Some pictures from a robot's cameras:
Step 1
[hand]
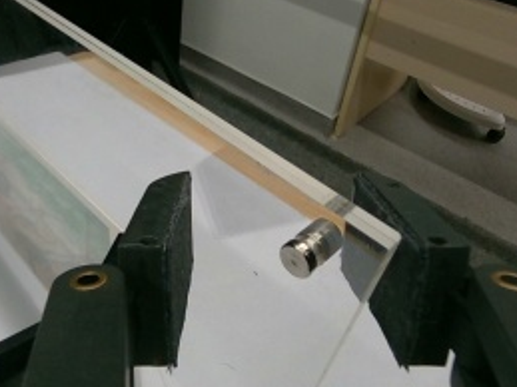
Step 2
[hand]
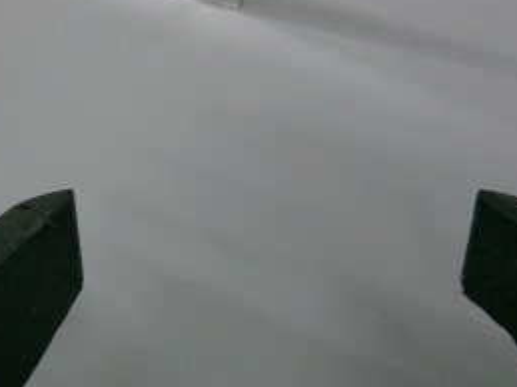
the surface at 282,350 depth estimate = 0.1 meters
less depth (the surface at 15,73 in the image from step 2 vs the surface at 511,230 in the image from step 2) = the surface at 511,230 in the image from step 2
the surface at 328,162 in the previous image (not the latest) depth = 1.5 meters
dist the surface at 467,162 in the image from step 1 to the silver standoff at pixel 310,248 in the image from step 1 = 1.7 meters
